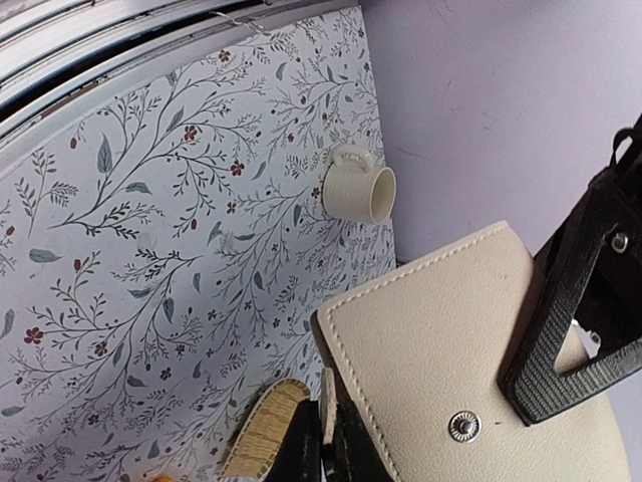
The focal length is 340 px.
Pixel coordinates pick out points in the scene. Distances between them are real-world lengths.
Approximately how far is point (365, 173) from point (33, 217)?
419 mm

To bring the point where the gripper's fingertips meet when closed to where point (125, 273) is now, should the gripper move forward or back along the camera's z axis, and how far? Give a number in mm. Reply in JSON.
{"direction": "forward", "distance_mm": 197}

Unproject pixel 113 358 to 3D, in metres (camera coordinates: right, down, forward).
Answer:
(-0.214, 0.122, 0.291)

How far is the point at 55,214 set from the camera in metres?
0.221

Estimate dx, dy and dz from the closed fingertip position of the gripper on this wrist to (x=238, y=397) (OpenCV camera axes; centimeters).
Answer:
(-13.0, 18.8, 38.1)

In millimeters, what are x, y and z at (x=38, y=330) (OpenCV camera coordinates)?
(-248, 80, 220)

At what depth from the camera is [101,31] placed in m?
0.208

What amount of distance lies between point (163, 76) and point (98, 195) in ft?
0.404

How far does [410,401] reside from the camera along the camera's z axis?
0.081 metres

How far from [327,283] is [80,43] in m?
0.522

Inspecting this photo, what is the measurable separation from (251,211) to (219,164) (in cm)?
8.0

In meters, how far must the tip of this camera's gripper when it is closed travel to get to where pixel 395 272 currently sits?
0.048

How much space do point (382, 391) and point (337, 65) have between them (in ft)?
1.657

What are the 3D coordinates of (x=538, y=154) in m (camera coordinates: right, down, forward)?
(0.409, -0.161, 0.548)

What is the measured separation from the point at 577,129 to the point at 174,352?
0.715 m

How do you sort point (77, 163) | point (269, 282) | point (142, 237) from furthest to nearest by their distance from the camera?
1. point (269, 282)
2. point (142, 237)
3. point (77, 163)

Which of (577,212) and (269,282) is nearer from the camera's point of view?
(577,212)

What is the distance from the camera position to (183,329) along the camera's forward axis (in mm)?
365

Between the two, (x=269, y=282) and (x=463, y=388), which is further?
(x=269, y=282)

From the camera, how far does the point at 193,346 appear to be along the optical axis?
38.2 cm

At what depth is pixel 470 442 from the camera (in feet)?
0.241

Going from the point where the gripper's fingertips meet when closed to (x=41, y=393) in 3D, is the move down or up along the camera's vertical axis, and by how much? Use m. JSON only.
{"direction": "down", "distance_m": 0.092}

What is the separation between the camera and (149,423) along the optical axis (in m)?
0.340

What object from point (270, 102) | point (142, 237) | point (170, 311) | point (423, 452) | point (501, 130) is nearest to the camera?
point (423, 452)

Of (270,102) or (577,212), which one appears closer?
(577,212)

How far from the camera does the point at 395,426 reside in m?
0.078

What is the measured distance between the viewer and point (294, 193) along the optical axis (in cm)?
47.6
